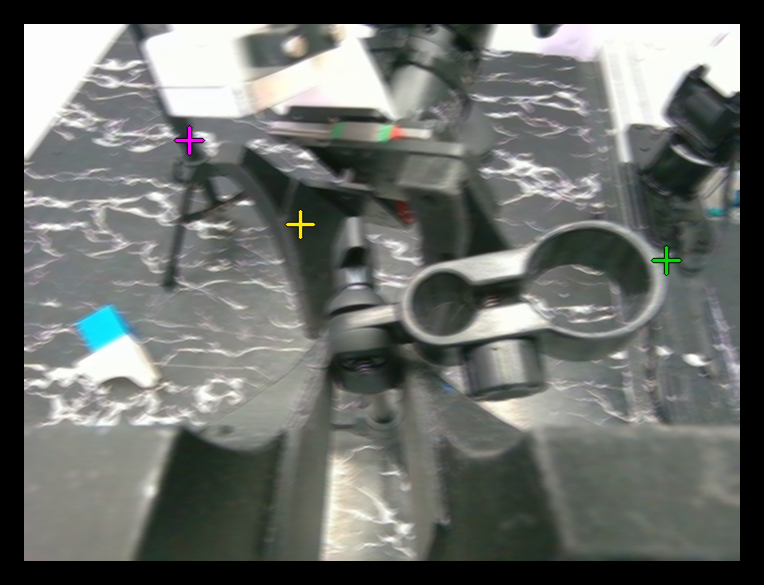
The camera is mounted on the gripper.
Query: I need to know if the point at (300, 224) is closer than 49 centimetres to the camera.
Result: yep
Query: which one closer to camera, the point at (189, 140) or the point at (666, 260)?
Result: The point at (189, 140) sits closer.
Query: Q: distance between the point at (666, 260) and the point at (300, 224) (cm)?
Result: Straight line: 43.5 centimetres.
